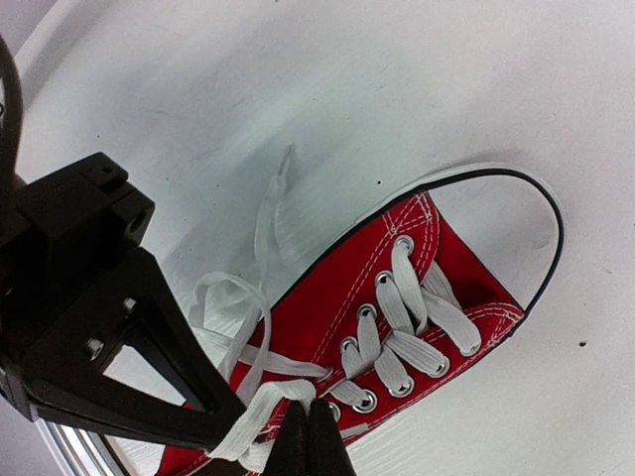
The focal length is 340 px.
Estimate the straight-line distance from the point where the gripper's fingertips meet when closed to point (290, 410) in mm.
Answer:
13

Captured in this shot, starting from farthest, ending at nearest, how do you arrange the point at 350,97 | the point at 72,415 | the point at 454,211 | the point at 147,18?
the point at 147,18 → the point at 350,97 → the point at 454,211 → the point at 72,415

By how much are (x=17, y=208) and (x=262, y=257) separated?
5.46 inches

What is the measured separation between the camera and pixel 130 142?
229mm

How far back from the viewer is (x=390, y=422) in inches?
6.63

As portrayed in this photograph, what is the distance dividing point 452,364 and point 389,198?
0.092 m

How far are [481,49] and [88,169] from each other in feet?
0.699

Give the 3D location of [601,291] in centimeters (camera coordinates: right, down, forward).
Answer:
(16.4, 2.9, 14.2)

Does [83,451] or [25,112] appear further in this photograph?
[25,112]

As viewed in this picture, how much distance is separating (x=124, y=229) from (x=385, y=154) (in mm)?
137

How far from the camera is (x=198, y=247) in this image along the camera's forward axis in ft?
0.674

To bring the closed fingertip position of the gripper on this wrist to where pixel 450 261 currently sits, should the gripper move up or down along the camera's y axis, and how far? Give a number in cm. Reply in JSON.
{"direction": "up", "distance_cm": 4.2}

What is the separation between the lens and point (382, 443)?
0.168 metres

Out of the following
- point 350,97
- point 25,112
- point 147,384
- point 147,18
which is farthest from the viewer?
point 25,112

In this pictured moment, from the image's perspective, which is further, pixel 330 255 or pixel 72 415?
pixel 330 255

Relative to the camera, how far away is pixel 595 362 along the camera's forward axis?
0.457ft

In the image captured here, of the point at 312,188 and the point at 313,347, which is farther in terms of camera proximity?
the point at 312,188

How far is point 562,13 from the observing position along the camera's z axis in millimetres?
154

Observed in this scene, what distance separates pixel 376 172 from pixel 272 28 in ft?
0.420

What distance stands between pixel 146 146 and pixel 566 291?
0.938ft

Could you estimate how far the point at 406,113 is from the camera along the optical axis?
17.8 cm

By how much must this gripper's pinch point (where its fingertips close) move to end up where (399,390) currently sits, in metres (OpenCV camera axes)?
(0.032, 0.007, 0.026)

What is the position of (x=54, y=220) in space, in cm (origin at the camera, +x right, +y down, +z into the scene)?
(-6.7, -0.5, 7.2)

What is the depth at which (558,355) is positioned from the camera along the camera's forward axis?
0.147 m

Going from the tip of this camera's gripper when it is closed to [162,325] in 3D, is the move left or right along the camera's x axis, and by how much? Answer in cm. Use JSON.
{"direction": "left", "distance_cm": 5.7}

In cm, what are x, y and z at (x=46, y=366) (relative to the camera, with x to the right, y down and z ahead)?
(-7.2, 3.5, 7.0)

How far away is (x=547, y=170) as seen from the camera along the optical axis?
0.156 m
